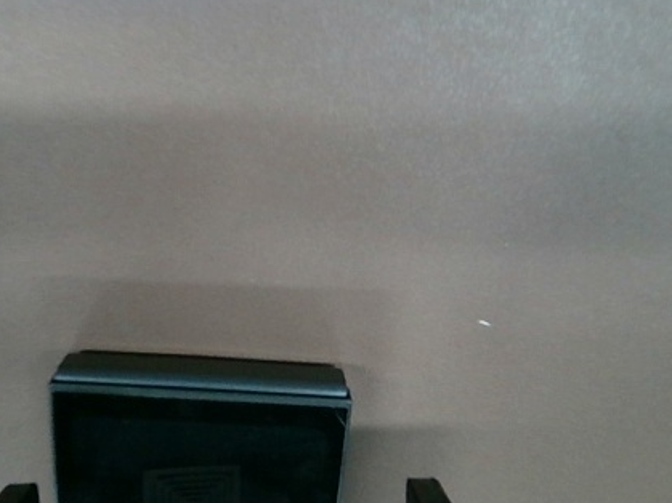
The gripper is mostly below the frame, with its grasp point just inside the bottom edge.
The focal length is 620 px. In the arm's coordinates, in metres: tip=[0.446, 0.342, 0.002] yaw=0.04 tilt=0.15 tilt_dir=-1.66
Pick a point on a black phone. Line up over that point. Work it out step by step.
Black phone: at (199, 495)
Spot straight below the gripper: (224, 492)
Gap right in the image ≈ -0.005 m
Gap up in the image ≈ 0.007 m
Image right, in the arm's axes = (cos(yaw), sin(yaw)) = (cos(0.04), sin(0.04)) = (0.999, 0.040)
Image up, in the arm's axes = (-sin(yaw), cos(yaw)) = (-0.040, 0.999)
Move = gap right × image right + gap up × image up = -0.005 × (0.999, 0.040) + 0.007 × (-0.040, 0.999) = (-0.005, 0.007) m
Target = tip + move = (0.446, 0.342) + (-0.005, 0.007) = (0.441, 0.349) m
Distance to move = √((-0.005)² + 0.007²) = 0.009 m
Lined up before moving (within 0.02 m)? 0.009 < 0.02, so yes
